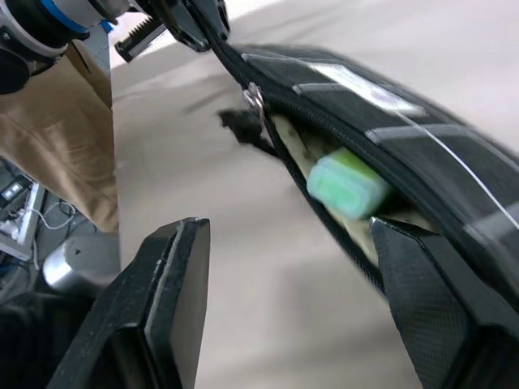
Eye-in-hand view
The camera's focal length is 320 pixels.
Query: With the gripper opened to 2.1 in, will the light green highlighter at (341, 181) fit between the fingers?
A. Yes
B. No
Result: A.
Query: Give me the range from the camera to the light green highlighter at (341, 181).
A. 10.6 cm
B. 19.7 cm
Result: A.
